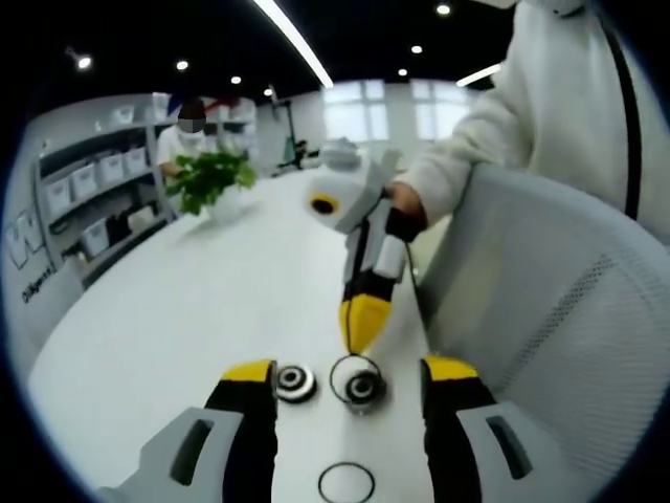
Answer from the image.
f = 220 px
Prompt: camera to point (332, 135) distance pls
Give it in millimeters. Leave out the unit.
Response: 4647

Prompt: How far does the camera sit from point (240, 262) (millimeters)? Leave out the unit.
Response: 446

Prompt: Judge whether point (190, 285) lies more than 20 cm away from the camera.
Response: yes

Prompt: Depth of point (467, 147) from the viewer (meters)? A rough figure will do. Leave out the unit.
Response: 0.22

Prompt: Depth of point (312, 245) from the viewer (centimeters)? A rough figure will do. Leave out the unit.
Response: 47

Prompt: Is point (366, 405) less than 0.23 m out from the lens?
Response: yes

